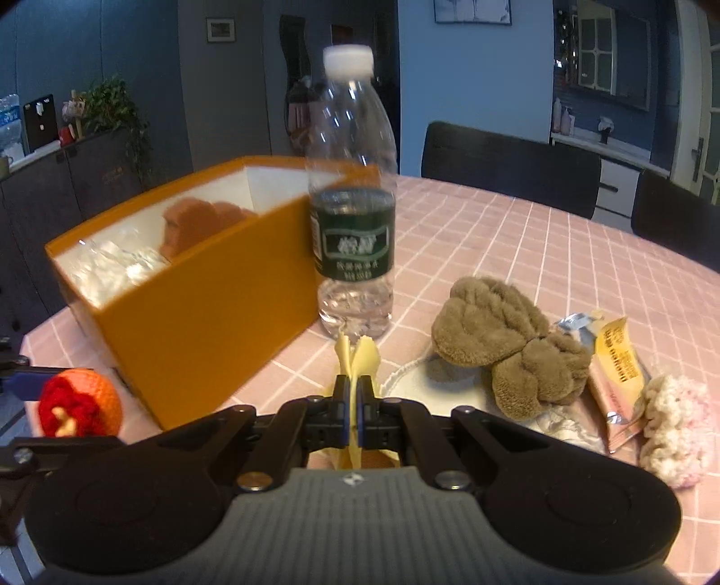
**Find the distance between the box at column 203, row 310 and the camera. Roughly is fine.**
Approximately 20 cm.

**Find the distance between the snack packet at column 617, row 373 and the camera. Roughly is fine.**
Approximately 20 cm.

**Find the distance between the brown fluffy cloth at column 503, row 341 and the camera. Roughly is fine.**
Approximately 21 cm.

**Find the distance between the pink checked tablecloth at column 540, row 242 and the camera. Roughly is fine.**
Approximately 44 cm.

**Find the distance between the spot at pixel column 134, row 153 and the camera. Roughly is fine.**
Approximately 128 cm.

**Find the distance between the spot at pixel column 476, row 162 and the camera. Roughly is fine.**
Approximately 66 cm.

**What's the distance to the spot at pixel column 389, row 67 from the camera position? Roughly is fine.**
Approximately 331 cm.

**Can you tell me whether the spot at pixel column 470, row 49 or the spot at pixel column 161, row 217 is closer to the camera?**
The spot at pixel column 161, row 217.

